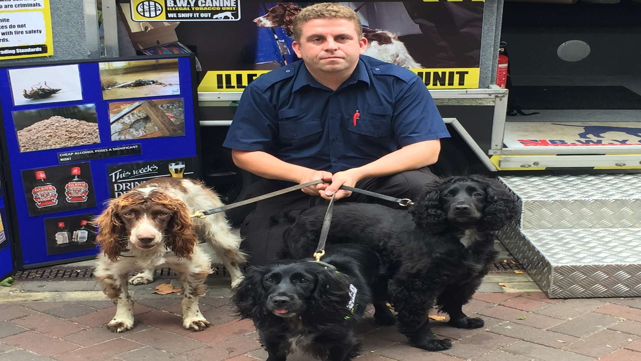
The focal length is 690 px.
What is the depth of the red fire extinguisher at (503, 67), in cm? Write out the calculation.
Endpoints: (505, 42), (502, 88)
Physical size ≈ 34.9 cm
Size in pixels = √((505 − 502)² + (88 − 42)²) = 46 px
Depth = focal length × physical size / size in pixels = 690 × 34.9 / 46 = 523.5 cm
